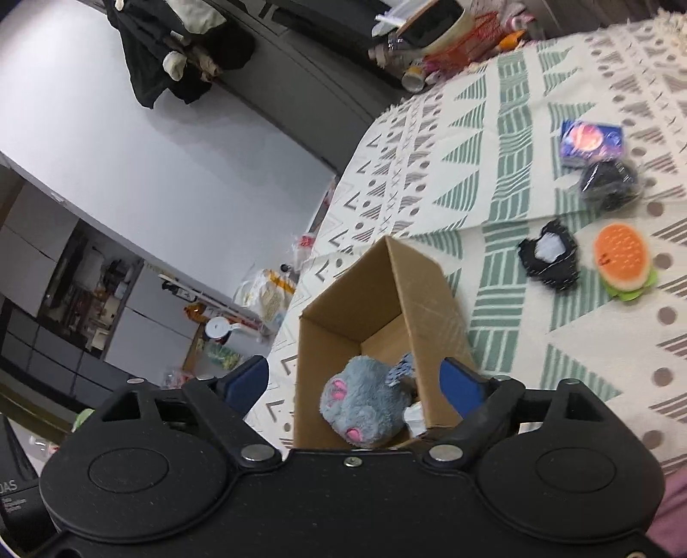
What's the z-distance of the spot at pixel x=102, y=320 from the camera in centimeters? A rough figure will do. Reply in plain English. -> The photo places the spot at pixel x=102, y=320 at a depth of 186 cm.
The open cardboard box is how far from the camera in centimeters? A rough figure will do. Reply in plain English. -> The depth at the open cardboard box is 26 cm.
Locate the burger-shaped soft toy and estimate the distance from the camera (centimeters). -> x=623, y=262, 17 cm
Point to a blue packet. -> x=591, y=144
